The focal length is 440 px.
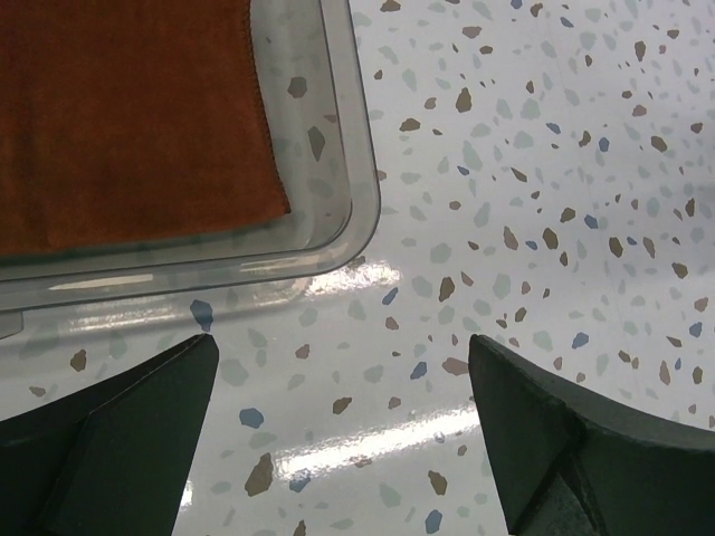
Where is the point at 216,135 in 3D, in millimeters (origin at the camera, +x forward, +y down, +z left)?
(273, -86, 94)

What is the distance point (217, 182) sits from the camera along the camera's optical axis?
270 millimetres

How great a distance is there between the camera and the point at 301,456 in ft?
0.929

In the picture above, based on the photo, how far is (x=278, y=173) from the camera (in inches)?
12.23

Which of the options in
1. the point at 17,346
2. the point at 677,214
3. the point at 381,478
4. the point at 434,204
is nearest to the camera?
the point at 17,346

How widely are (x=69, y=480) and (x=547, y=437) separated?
0.088 metres

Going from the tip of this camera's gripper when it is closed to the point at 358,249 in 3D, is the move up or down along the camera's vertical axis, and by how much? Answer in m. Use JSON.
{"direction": "up", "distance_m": 0.036}

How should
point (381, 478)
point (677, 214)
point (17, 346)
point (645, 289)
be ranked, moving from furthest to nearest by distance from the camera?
point (677, 214)
point (645, 289)
point (381, 478)
point (17, 346)

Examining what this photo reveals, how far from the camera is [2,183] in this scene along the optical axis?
0.759ft

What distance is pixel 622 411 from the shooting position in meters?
0.084

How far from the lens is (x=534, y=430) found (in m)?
0.094

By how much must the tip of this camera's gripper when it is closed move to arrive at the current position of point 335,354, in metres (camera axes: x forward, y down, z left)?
(0.153, 0.033, 0.012)

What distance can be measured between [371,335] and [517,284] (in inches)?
5.19

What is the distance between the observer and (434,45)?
1.213 ft

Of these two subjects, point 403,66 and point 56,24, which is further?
point 403,66

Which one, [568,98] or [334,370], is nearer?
[334,370]

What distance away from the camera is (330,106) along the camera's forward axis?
33.1 cm

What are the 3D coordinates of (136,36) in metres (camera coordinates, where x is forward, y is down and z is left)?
(0.265, -0.145, 0.140)

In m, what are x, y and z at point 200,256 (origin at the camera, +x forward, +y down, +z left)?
(0.284, -0.010, 0.107)

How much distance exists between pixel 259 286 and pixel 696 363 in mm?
396

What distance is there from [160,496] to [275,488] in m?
0.188

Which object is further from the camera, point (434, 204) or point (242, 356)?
point (434, 204)

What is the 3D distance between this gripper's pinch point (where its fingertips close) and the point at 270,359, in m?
0.153

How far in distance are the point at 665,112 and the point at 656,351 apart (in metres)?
0.245

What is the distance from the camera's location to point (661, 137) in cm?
43.2

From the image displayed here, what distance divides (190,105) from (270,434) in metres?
0.215

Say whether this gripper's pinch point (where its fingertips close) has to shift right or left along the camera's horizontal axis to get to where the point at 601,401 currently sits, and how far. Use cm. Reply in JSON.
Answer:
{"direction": "right", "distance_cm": 5.7}
